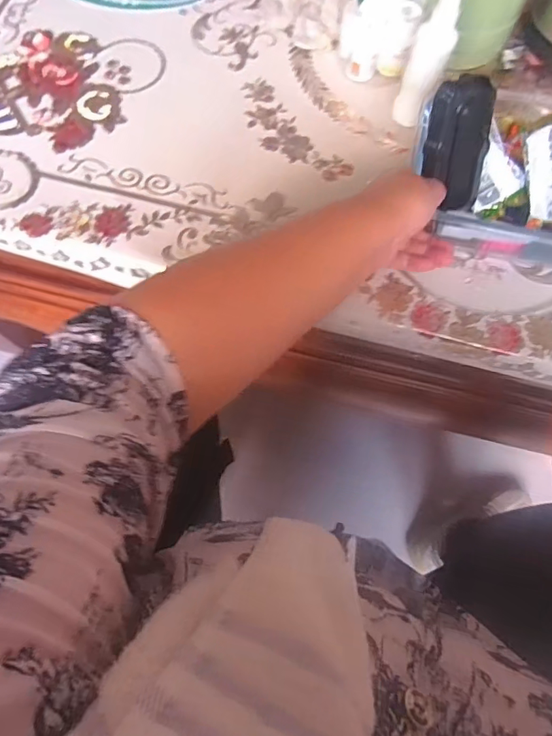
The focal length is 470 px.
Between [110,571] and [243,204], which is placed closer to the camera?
[110,571]

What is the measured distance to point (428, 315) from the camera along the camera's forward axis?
0.45 m

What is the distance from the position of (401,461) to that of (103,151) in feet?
2.38

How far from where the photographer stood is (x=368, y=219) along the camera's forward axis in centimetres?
33.7

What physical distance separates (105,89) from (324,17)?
0.843ft

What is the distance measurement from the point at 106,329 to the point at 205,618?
0.481 feet

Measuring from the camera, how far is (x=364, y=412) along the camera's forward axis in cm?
91.6

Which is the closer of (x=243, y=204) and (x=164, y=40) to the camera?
(x=243, y=204)

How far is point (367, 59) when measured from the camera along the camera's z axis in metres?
0.51

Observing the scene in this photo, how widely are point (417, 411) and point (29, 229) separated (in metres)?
0.70

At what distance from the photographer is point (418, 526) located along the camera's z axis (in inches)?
37.57

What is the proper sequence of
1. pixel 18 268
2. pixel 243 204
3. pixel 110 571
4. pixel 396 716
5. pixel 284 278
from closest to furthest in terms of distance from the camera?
pixel 110 571 < pixel 396 716 < pixel 284 278 < pixel 243 204 < pixel 18 268

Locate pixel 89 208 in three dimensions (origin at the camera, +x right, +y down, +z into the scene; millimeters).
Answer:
(-189, -162, 465)

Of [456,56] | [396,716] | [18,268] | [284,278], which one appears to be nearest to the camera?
[396,716]

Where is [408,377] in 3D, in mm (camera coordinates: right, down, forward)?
(247, 17, 881)

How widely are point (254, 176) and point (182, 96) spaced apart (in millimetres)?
134

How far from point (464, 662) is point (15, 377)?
10.55 inches

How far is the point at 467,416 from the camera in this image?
84.3 centimetres

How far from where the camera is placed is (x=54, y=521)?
173mm

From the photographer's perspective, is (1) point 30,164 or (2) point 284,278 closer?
(2) point 284,278

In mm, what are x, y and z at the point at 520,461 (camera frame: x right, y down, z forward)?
(499, 190, 975)

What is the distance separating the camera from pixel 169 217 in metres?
0.47

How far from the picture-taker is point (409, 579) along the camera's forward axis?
0.37m
